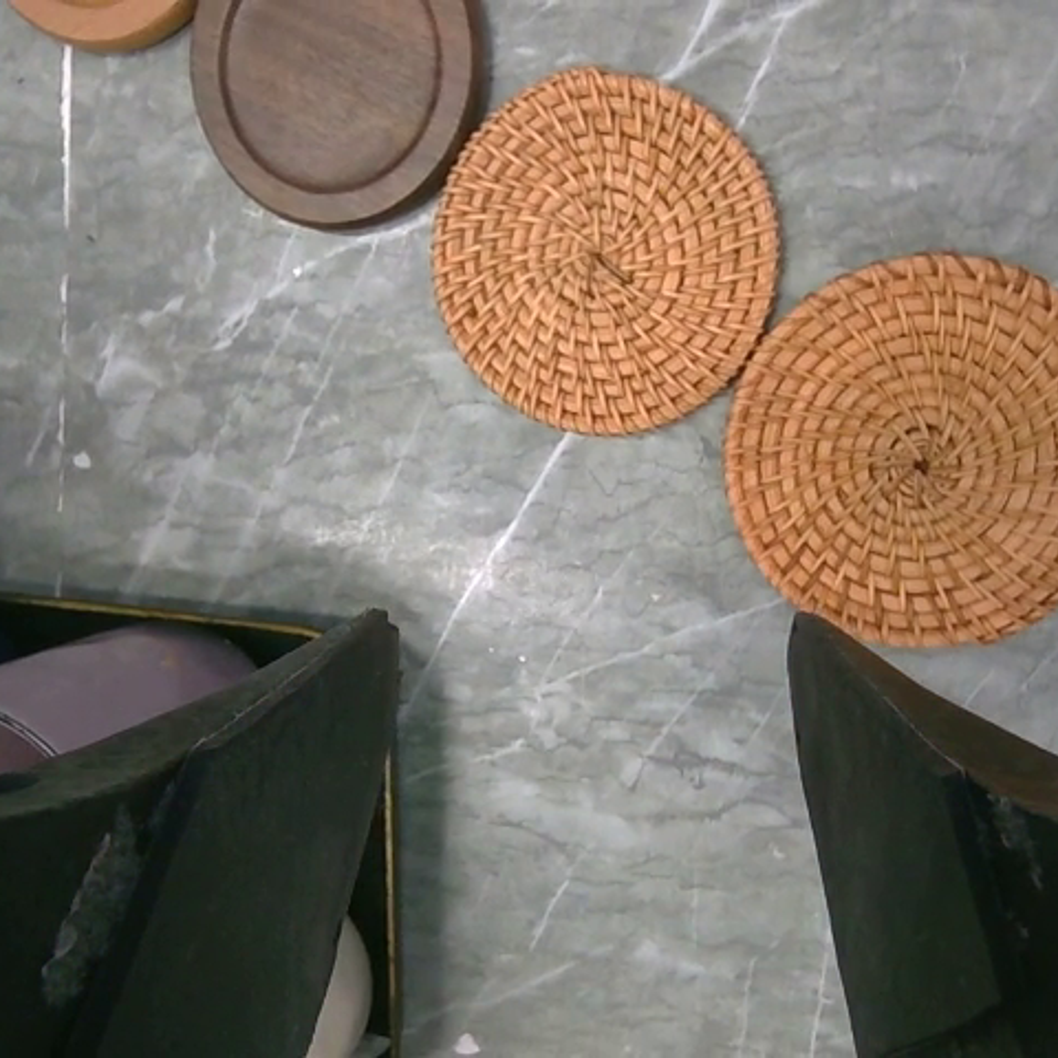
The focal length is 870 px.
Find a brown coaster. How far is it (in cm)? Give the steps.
Pixel: (931, 441)
Endpoints: (931, 254), (931, 644)
Apparent span = 644 - 254 = 390 px
Actual span ~ 10.5 cm
Distance from the camera = focal length * actual span / apparent span = 870 * 10.5 / 390 = 23.4 cm
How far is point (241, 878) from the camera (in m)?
0.09
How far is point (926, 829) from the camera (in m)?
0.08
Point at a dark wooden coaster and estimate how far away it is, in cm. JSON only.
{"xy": [333, 109], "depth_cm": 24.7}
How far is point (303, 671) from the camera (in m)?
0.11
